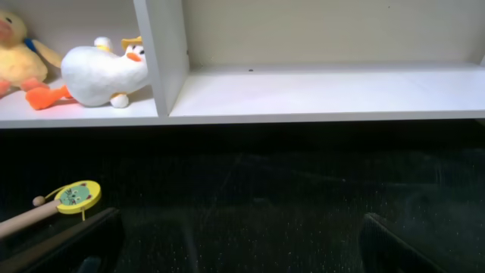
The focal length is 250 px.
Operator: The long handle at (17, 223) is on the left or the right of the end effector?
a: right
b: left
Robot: b
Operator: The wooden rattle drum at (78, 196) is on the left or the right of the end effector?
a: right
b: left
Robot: b
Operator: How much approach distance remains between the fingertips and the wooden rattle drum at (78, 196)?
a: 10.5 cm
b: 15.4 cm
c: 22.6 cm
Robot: b
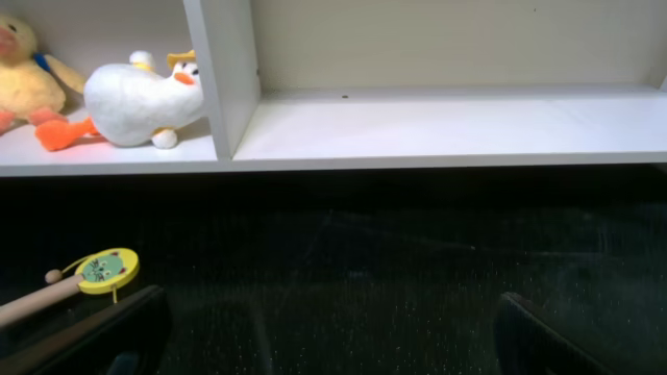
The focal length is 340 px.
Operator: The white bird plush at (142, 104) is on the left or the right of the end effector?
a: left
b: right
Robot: a
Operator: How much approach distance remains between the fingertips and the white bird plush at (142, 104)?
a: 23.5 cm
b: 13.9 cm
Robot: a
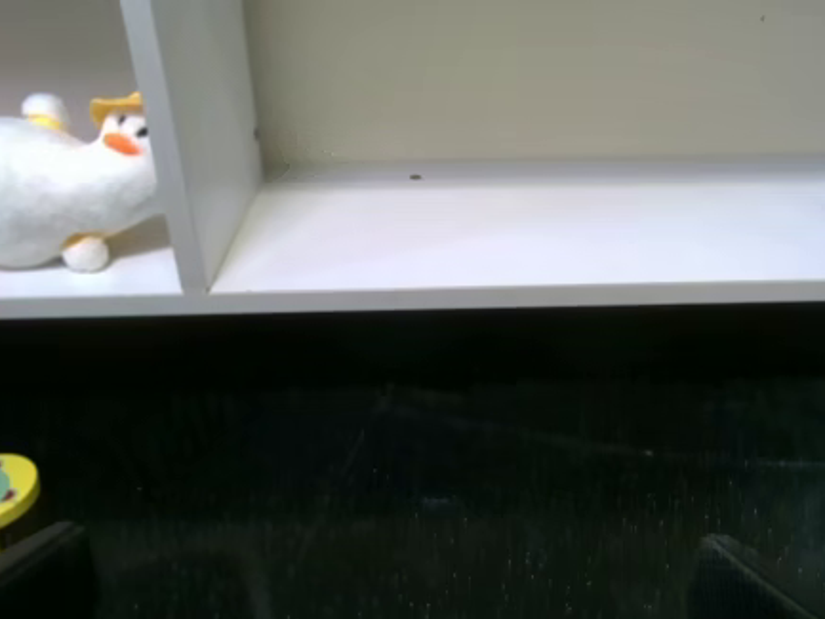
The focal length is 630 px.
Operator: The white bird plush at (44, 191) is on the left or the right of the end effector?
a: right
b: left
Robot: b
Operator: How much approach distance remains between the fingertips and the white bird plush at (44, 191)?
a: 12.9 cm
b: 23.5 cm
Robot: b
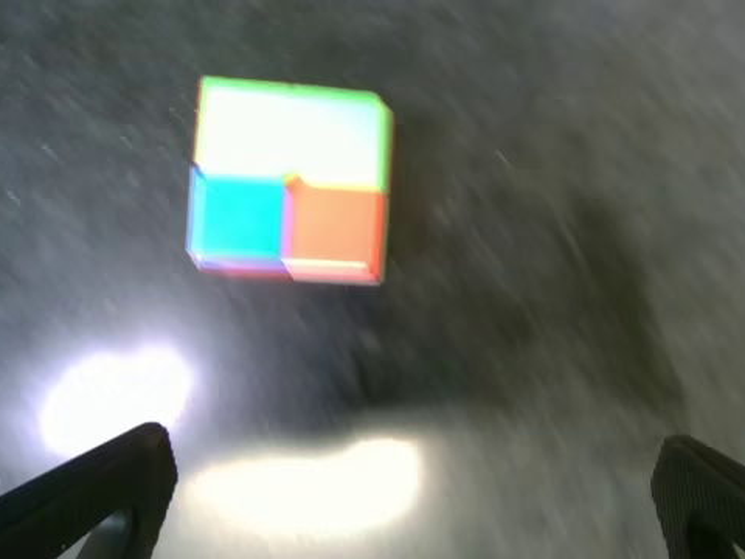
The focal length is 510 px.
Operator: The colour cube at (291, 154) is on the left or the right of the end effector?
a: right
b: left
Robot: b
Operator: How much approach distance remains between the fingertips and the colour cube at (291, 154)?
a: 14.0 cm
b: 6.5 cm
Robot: b
